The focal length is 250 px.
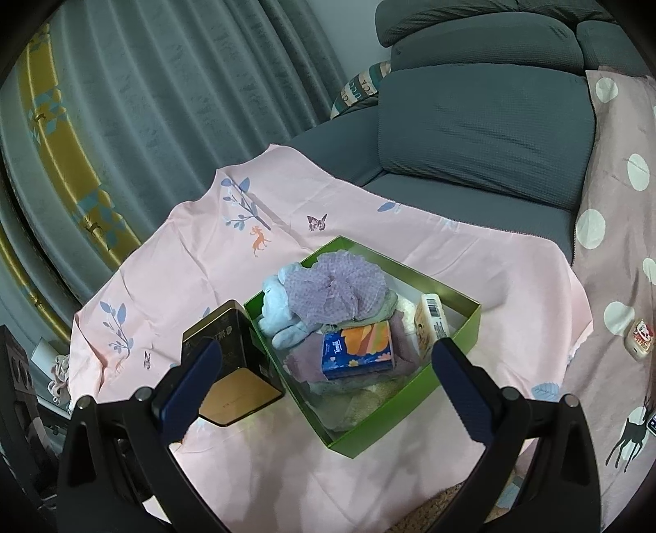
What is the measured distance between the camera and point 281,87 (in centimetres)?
102.5

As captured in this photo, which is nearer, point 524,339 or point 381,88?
point 524,339

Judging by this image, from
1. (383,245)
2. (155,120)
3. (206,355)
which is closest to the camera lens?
(206,355)

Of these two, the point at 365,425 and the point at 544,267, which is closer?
the point at 365,425

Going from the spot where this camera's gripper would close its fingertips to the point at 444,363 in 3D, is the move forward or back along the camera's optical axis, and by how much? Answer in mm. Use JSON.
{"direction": "back", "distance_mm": 34}

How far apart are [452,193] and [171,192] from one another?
1096mm

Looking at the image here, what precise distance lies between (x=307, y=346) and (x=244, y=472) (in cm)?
20.3

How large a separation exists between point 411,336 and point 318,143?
0.709 meters

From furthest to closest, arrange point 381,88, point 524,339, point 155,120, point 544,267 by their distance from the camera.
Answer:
point 155,120, point 381,88, point 544,267, point 524,339

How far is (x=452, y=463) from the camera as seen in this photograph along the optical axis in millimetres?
173

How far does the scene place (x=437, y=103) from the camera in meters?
0.526

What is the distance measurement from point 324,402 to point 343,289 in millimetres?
129

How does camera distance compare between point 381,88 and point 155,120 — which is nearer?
point 381,88

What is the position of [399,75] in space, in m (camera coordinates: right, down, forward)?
(0.227, -0.624, 0.611)

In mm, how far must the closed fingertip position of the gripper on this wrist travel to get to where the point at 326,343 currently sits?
146

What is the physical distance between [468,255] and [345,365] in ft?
0.956

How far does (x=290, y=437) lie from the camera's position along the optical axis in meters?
0.262

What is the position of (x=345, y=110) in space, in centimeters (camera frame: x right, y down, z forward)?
(6.8, -65.5, 89.7)

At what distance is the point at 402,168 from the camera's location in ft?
2.289

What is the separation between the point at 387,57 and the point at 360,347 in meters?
1.300

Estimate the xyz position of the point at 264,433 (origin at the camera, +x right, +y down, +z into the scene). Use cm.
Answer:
(-8.8, 22.0, 27.8)

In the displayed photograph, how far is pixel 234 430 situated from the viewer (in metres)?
0.295

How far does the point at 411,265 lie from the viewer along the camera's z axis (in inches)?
16.70

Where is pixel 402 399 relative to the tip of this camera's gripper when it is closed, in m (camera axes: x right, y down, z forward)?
(0.065, 0.081, 0.070)

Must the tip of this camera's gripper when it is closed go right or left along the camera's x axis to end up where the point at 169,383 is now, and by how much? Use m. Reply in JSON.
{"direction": "left", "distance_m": 0.058}

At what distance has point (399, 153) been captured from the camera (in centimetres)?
68.0

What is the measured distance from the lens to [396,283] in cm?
35.7
